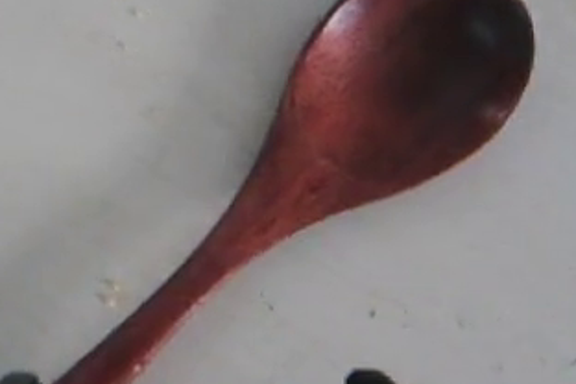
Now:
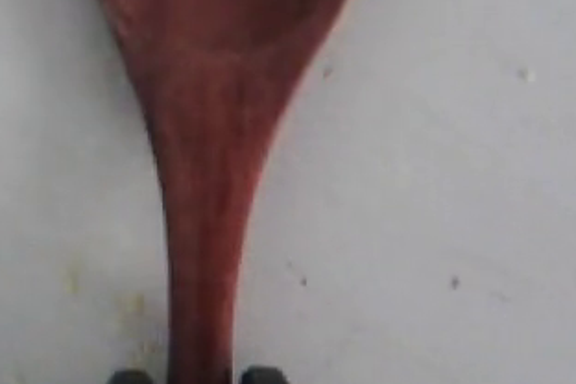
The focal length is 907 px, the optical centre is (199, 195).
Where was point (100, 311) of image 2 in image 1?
[122, 301]
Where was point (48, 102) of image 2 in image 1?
[98, 158]
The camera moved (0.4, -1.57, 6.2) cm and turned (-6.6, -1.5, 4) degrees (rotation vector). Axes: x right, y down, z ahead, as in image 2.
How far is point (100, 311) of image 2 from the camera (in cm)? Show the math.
Same point in image 1: (122, 301)
Lens distortion: small
With the camera's turn undone = (122, 301) rotated by (6.6, 1.5, -4) degrees = (150, 200)
Parallax in y = 200 - 311 = -111 px
Pixels from centre = 200 - 195 = 5 px
Depth = (focal length × move down - pixels from centre × move ahead) / parallax = (907 × (-1.57) - 5 × 6.2) / (-111) = (-1423.99 - 31) / (-111) = -1454.99 / (-111) = 13.1 cm
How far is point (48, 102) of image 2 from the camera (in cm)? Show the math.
Same point in image 1: (98, 158)
Lens distortion: small
With the camera's turn undone = (98, 158) rotated by (6.6, 1.5, -4) degrees = (115, 59)
Parallax in x = 115 - 48 = 67 px
Pixels from centre = 115 - 199 = -84 px
Depth = (focal length × move right - pixels from centre × move ahead) / parallax = (907 × 0.4 - (-84) × 6.2) / 67 = (362.8 - (-520.8)) / 67 = 883.6 / 67 = 13.2 cm
